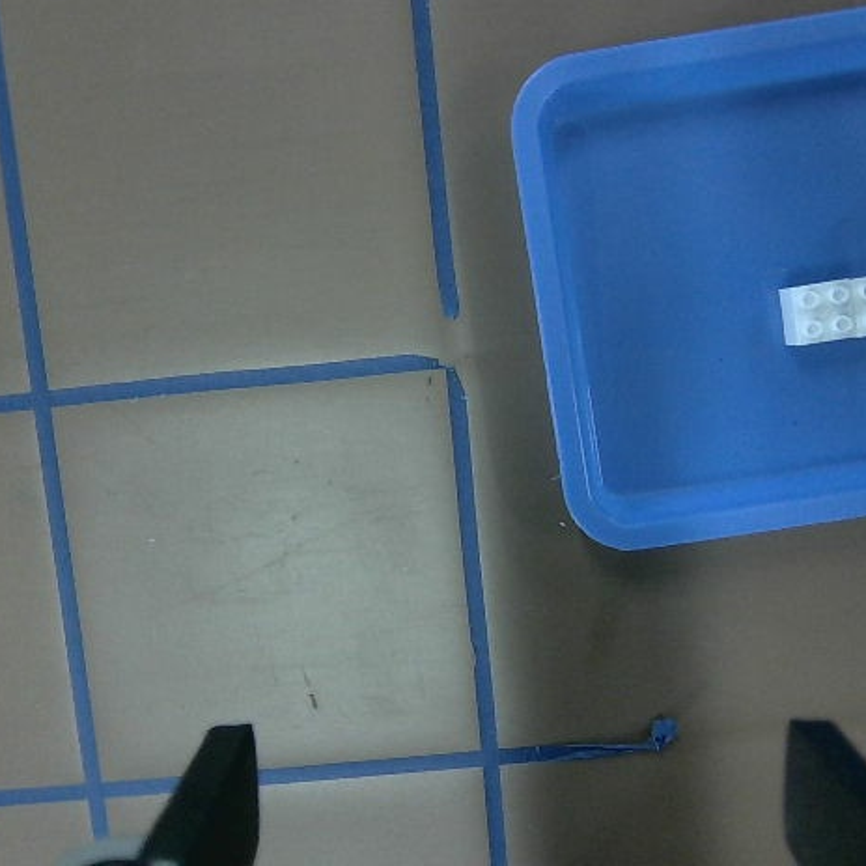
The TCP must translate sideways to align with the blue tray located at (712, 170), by one hundred thirty millimetres to the right.
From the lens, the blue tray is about four hundred eighty-seven millimetres away.
